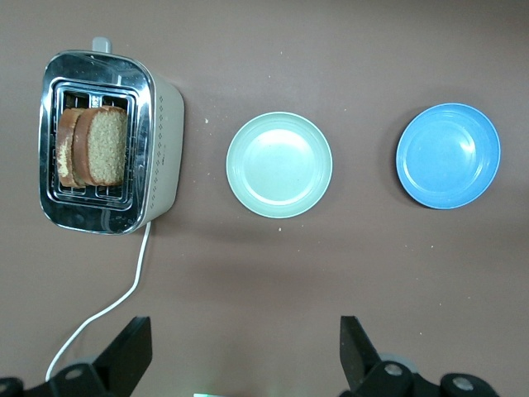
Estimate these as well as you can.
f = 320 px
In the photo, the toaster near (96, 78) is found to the left of the gripper.
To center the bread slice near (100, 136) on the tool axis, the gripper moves 205 mm to the left and 124 mm up.
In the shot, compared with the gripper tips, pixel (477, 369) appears lower.
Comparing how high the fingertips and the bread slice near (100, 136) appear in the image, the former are lower.
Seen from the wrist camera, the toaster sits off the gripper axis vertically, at 203 mm up.
